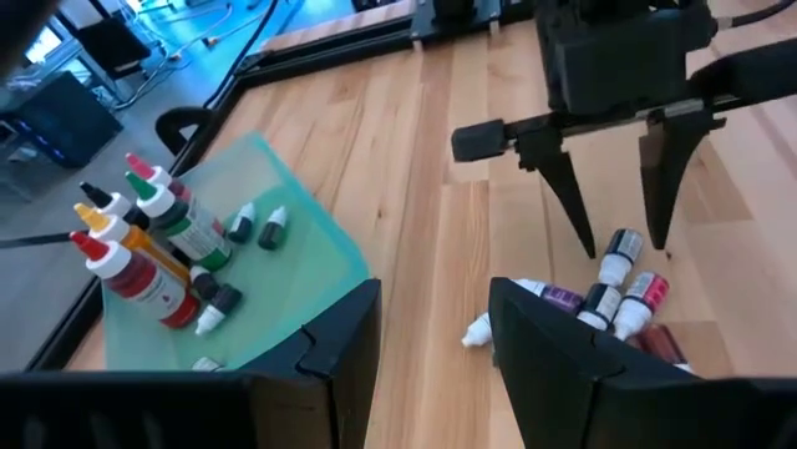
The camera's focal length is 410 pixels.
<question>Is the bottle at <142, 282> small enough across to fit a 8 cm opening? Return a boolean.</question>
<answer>True</answer>
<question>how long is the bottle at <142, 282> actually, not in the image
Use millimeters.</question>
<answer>117</answer>
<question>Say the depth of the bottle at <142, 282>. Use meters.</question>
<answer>0.323</answer>
